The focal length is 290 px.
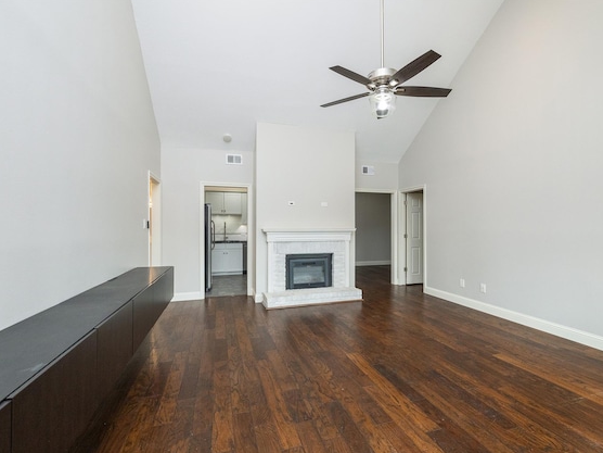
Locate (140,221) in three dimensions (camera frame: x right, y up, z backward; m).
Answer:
(-2.04, 0.07, -3.72)

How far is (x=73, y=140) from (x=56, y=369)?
5.44ft

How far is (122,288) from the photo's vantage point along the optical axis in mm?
2416

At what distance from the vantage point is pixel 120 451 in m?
1.71

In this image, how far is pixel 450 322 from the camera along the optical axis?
3.93 meters

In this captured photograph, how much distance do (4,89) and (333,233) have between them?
14.6 feet

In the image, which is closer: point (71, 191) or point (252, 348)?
point (71, 191)

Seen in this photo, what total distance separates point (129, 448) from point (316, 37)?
4.61 metres

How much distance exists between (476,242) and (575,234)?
4.42 feet

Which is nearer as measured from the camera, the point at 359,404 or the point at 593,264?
the point at 359,404

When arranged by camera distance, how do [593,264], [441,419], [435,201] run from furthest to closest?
[435,201]
[593,264]
[441,419]

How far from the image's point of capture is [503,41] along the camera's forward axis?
13.0ft

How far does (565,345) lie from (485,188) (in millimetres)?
2262

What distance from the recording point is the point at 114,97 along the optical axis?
291 cm

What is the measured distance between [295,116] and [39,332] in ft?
14.9

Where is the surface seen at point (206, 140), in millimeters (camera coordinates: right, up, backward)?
(-1731, 1576, -5339)

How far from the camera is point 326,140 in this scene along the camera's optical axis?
5432 millimetres

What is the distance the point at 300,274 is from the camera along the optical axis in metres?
5.39

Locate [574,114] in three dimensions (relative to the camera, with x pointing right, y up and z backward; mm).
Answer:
(3118, 1276, -3182)

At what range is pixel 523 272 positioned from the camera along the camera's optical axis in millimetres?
3773

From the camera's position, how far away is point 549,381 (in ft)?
7.80

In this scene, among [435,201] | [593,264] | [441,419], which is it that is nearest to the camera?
[441,419]

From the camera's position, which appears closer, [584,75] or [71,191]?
[71,191]
